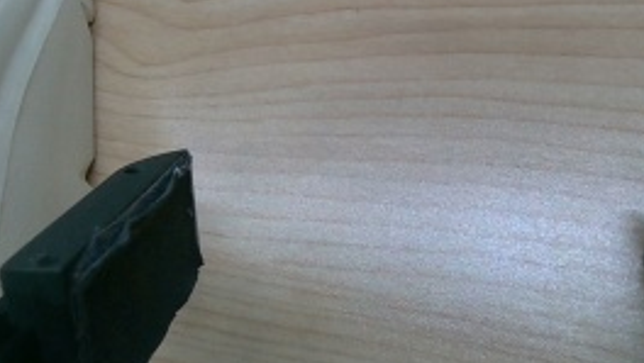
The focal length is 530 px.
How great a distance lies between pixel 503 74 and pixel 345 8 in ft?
0.16

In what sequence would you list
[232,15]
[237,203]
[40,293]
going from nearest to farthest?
1. [40,293]
2. [237,203]
3. [232,15]

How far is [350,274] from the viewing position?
0.386ft

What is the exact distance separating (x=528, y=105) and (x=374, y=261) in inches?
2.01

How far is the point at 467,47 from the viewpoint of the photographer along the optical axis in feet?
0.43

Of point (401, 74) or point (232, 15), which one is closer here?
point (401, 74)

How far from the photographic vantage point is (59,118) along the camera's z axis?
5.57 inches

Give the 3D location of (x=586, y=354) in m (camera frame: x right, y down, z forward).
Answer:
(0.050, 0.033, 0.098)

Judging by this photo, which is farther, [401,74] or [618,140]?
[401,74]

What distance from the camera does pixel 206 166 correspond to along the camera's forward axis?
0.14 m

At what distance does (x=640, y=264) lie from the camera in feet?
0.33

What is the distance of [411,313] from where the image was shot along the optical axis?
11.0 cm

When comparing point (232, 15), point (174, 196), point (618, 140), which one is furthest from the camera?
point (232, 15)

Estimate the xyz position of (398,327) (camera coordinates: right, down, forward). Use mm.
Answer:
(16, 30, 110)

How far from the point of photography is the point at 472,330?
10.6 centimetres

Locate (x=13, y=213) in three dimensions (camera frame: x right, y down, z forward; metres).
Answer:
(-0.062, 0.006, 0.113)

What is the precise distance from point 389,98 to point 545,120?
38 millimetres

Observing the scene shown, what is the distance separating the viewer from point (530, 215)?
0.11 m

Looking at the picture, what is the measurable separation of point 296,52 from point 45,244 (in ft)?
0.31

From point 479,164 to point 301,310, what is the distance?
5.1 cm

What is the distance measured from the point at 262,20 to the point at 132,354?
107 mm

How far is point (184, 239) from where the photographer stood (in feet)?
0.30

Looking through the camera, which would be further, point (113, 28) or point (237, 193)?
point (113, 28)
